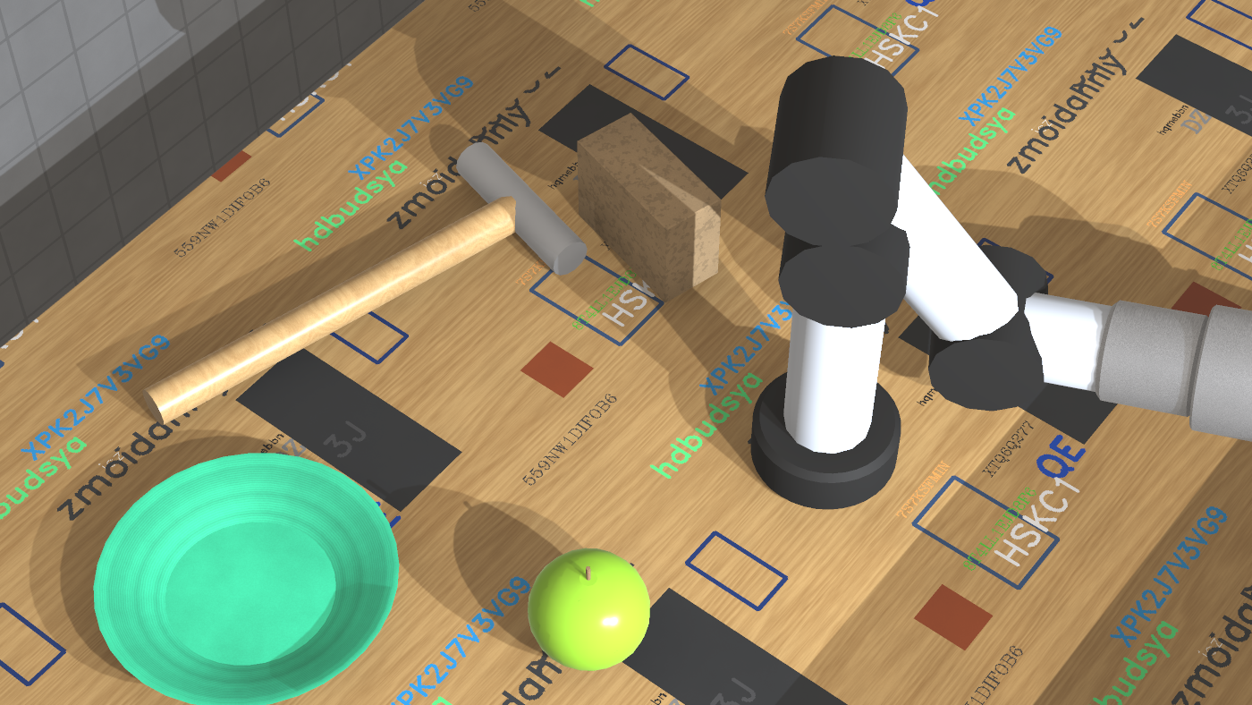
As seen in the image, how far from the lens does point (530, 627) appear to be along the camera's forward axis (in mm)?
1303

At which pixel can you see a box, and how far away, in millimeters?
(648, 207), 1446 millimeters

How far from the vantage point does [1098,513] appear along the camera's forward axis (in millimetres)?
1388

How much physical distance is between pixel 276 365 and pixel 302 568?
0.157 m

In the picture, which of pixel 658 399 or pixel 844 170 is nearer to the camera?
pixel 844 170

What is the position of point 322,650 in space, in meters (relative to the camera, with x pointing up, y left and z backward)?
(-0.168, 0.171, -1.316)

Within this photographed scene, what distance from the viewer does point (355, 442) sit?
142.1cm

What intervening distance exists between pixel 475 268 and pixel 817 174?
387 millimetres

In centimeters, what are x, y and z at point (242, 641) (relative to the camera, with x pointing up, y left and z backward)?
(-16.4, 21.8, -132.8)

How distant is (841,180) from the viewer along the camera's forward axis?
3.857 ft

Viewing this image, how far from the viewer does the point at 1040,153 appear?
1.573 m

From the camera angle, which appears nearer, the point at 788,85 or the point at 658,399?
the point at 788,85

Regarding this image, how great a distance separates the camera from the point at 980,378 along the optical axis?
1.377 metres

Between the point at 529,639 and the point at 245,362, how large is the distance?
25.8 centimetres

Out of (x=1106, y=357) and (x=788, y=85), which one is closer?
(x=788, y=85)

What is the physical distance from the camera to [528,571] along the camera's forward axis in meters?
1.362

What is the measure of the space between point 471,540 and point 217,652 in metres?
0.161

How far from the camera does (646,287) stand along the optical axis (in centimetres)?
149.8
